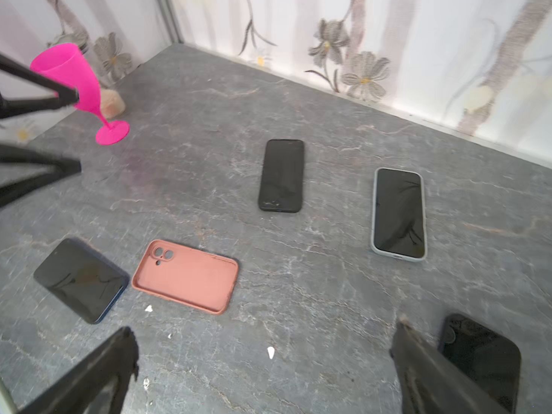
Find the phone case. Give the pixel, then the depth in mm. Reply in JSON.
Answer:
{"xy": [185, 275], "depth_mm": 381}

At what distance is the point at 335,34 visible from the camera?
1.756 ft

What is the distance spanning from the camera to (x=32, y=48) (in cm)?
52.2

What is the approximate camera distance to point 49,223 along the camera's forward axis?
1.443ft

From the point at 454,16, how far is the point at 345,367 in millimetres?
523

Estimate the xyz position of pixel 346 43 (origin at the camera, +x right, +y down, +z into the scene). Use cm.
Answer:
(14.7, -32.2, 53.4)

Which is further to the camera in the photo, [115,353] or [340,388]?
[340,388]

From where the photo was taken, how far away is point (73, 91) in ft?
0.793

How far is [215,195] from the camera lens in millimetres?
453

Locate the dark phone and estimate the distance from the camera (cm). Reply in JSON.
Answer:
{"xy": [81, 280], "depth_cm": 37.6}

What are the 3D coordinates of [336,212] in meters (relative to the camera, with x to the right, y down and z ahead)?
(0.097, 0.008, 0.425)

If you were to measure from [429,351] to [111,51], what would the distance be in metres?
0.871

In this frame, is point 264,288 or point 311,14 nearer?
point 264,288

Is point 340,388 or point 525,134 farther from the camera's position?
point 525,134

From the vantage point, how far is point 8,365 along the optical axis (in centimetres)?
33.0

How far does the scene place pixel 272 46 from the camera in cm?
62.8

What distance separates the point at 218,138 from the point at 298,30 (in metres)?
0.297

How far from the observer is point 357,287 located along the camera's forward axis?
1.195ft

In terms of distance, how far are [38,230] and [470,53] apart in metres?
0.802
